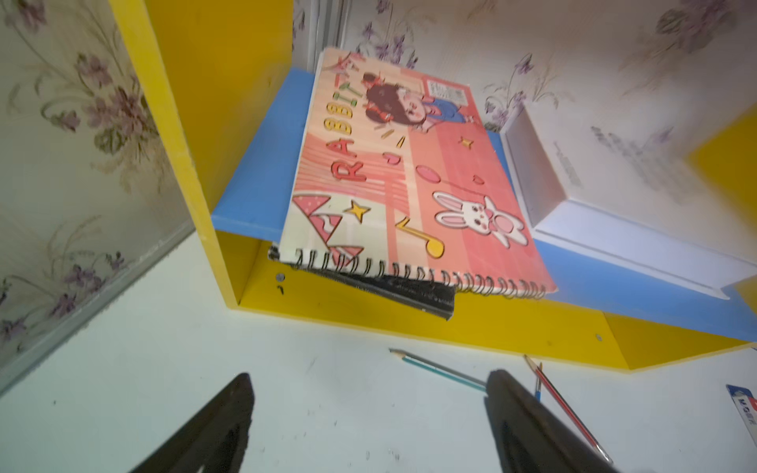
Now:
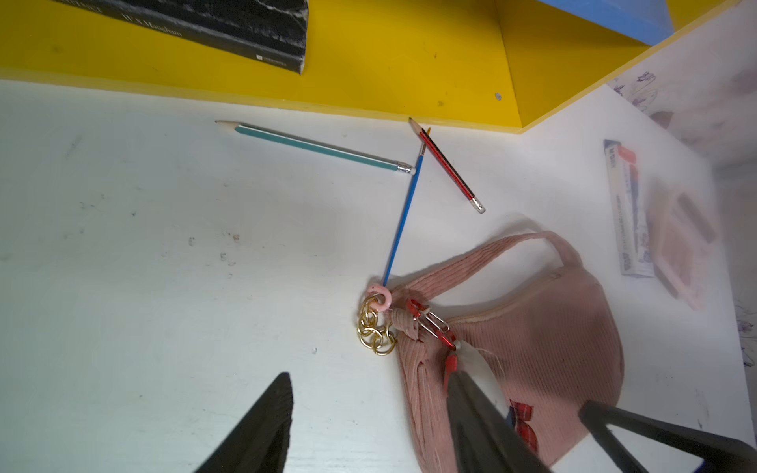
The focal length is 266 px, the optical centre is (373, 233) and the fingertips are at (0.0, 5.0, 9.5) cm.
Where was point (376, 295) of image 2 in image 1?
out of view
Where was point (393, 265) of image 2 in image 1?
out of view
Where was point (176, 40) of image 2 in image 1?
[380, 299]
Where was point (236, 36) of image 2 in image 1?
[413, 299]
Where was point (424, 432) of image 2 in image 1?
out of view
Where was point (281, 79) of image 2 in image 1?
[434, 323]
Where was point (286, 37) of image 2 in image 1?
[442, 299]
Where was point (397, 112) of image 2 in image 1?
[516, 350]
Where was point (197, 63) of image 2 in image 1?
[386, 312]
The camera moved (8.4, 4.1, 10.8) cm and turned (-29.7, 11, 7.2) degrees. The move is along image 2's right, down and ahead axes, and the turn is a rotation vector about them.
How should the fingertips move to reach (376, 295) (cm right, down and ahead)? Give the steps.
Match in image 1: out of view, so can't triangulate
Depth ≈ 22.1 cm
Right of the camera ≈ 0.2 cm
Down from the camera ≈ 4.9 cm
Offset = (right, down, depth) - fingertips = (0.2, 4.9, 22.1) - (0.0, 5.0, 9.5) = (0.2, -0.1, 12.6) cm
Is that point where the fingertips would close? no
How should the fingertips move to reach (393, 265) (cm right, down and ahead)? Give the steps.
Match in image 1: out of view, so can't triangulate
Depth ≈ 23.5 cm
Right of the camera = (x - centre x) · depth / focal length = (393 - 373) · 23.5 / 266 = 1.8 cm
Down from the camera = (y - centre y) · depth / focal length = (265 - 233) · 23.5 / 266 = 2.8 cm
Offset = (right, down, depth) - fingertips = (1.8, 2.8, 23.5) - (0.0, 5.0, 9.5) = (1.8, -2.2, 14.0) cm
Is that point where the fingertips would close? no
